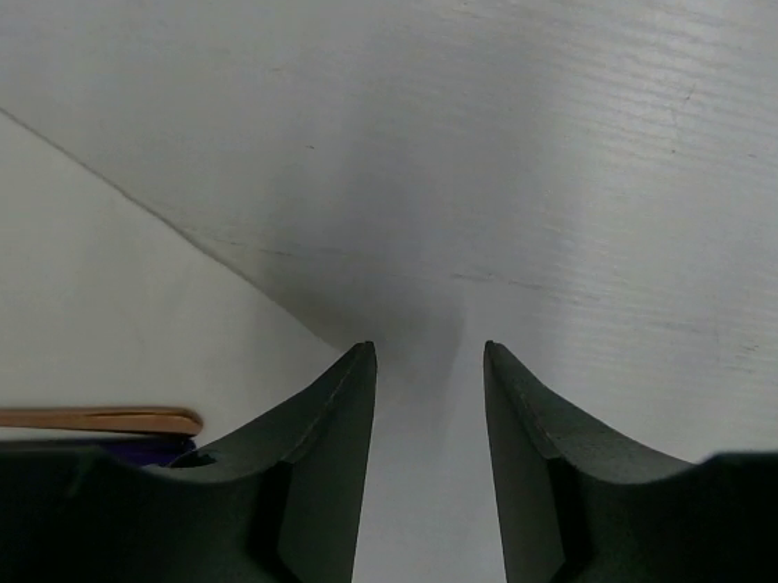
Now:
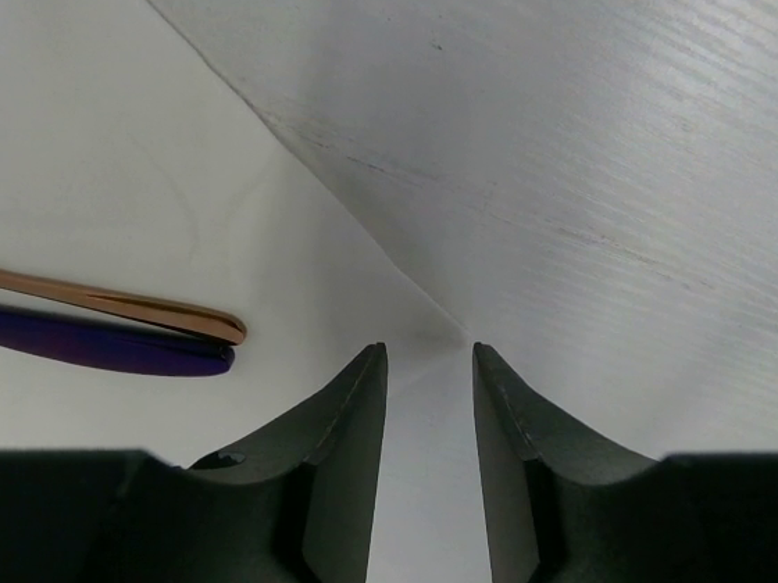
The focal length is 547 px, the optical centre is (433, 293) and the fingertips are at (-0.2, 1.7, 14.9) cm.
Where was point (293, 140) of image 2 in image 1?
[210, 245]
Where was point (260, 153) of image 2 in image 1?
[184, 260]
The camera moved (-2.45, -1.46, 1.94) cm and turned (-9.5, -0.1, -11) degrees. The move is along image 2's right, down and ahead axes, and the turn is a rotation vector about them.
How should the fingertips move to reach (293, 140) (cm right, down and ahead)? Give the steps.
Same point in image 1: (210, 245)
Lens distortion: small
Corrected for the turn = (210, 245) rotated by (9.5, 0.1, 11) degrees = (226, 108)
Disparity in x = 226 − 293 = -67 px
Pixels from centre = 226 − 433 = -207 px
Depth = (focal length × move right − pixels from centre × move ahead) ÷ disparity = (547 × (-2.45) − (-207) × 1.94) ÷ (-67) = (-1340.15 − (-401.58)) ÷ (-67) = -938.57 ÷ (-67) = 14.0 cm
Right of the camera = (x − centre x) × depth ÷ focal length = (293 − 433) × 14.0 ÷ 547 = -3.6 cm
Down from the camera = (y − centre y) × depth ÷ focal length = (140 − 293) × 14.0 ÷ 547 = -3.9 cm
From the fingertips = (right, down, depth) − fingertips = (-3.6, -3.9, 14.0) − (-0.2, 1.7, 14.9) = (-3.4, -5.6, -0.9) cm
Between the fingers? no
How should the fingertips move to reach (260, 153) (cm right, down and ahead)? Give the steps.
Same point in image 1: (184, 260)
Lens distortion: small
Corrected for the turn = (184, 260) rotated by (9.5, 0.1, 11) degrees = (197, 119)
Disparity in x = 197 − 260 = -63 px
Pixels from centre = 197 − 433 = -236 px
Depth = (focal length × move right − pixels from centre × move ahead) ÷ disparity = (547 × (-2.45) − (-236) × 1.94) ÷ (-63) = (-1340.15 − (-457.84)) ÷ (-63) = -882.31 ÷ (-63) = 14.0 cm
Right of the camera = (x − centre x) × depth ÷ focal length = (260 − 433) × 14.0 ÷ 547 = -4.4 cm
Down from the camera = (y − centre y) × depth ÷ focal length = (153 − 293) × 14.0 ÷ 547 = -3.6 cm
From the fingertips = (right, down, depth) − fingertips = (-4.4, -3.6, 14.0) − (-0.2, 1.7, 14.9) = (-4.2, -5.3, -0.9) cm
Between the fingers? no
